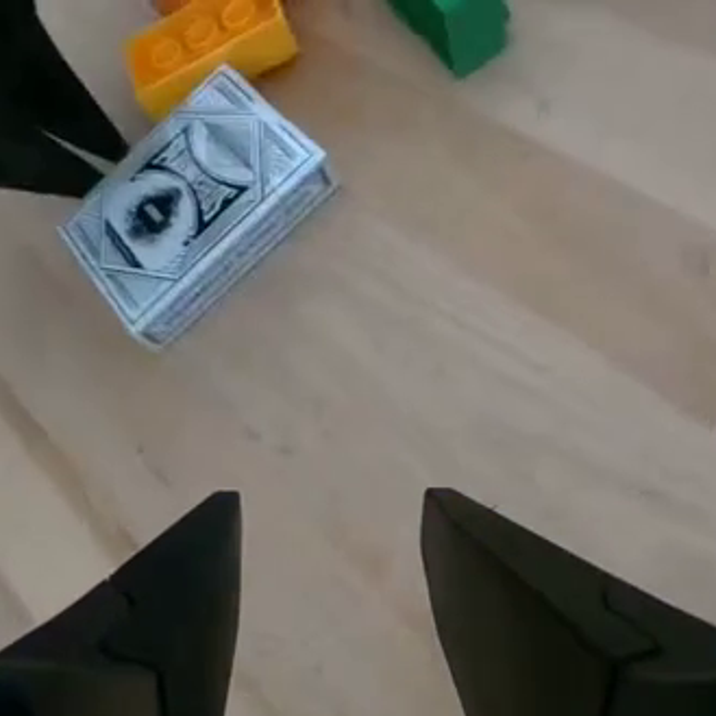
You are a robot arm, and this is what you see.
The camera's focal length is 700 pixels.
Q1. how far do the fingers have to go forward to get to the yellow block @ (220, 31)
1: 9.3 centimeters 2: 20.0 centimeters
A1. 2

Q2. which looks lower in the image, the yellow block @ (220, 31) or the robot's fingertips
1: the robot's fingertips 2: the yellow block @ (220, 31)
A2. 1

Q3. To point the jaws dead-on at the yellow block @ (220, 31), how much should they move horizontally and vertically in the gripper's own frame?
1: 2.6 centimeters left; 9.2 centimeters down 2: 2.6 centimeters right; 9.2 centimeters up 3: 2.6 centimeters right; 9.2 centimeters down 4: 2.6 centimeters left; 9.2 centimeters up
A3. 4

